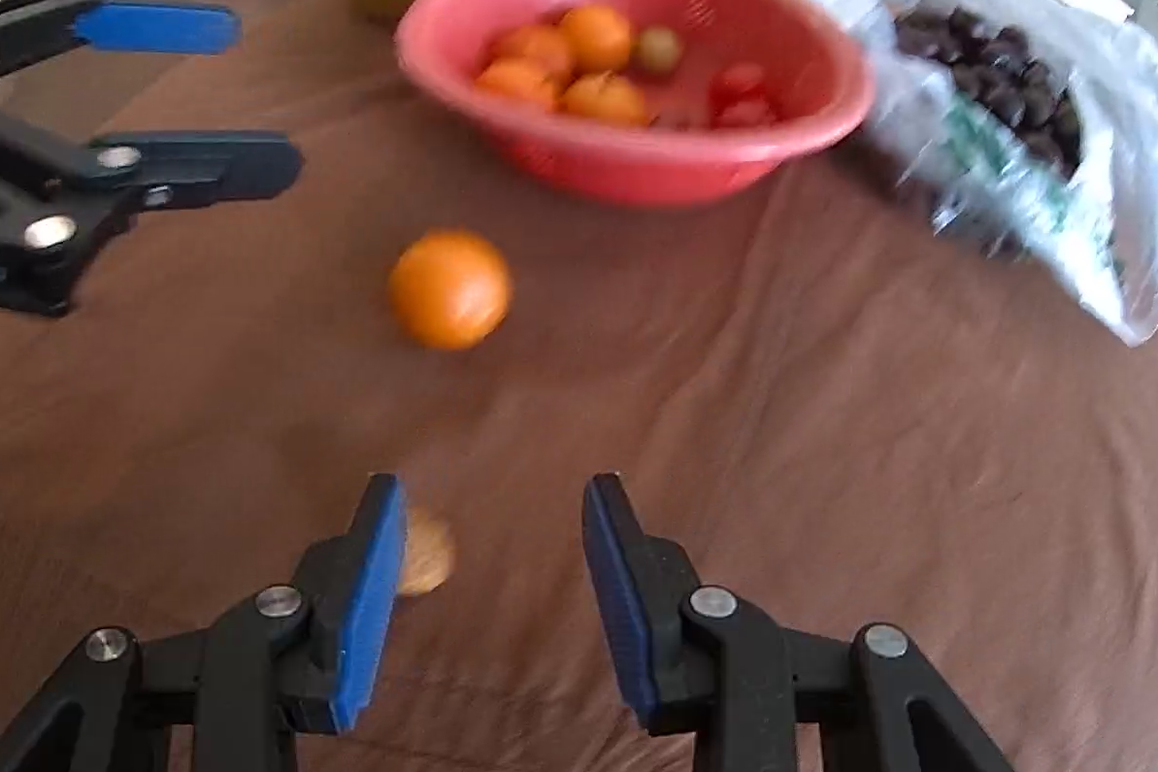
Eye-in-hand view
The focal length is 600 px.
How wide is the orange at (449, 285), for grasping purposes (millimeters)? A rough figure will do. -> 38 mm
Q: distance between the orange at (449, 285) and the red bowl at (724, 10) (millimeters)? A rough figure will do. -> 215 mm
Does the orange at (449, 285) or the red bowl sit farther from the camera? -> the red bowl
